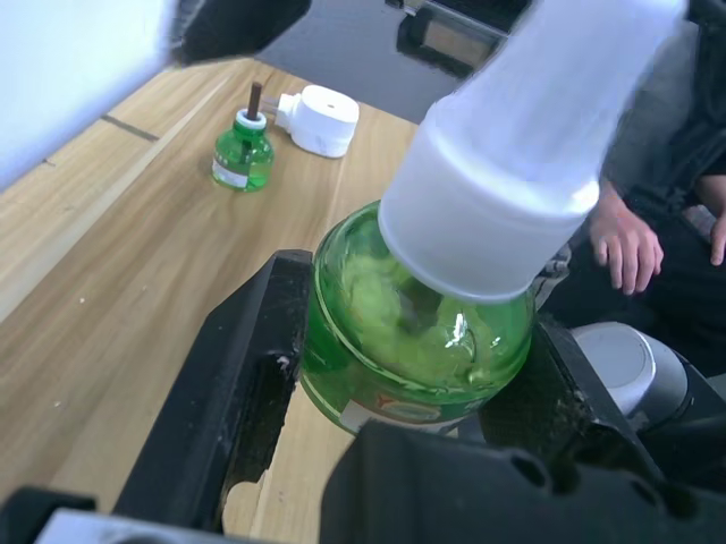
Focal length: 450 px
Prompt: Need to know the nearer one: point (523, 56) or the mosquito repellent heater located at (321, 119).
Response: Point (523, 56)

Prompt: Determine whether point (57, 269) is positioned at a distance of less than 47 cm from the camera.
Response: Yes

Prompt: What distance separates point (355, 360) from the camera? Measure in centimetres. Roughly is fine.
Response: 7 cm

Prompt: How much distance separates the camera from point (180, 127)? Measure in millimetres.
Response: 377 mm

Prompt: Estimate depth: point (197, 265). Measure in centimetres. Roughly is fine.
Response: 30 cm

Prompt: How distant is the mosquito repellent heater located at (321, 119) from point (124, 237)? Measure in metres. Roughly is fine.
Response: 0.20 m

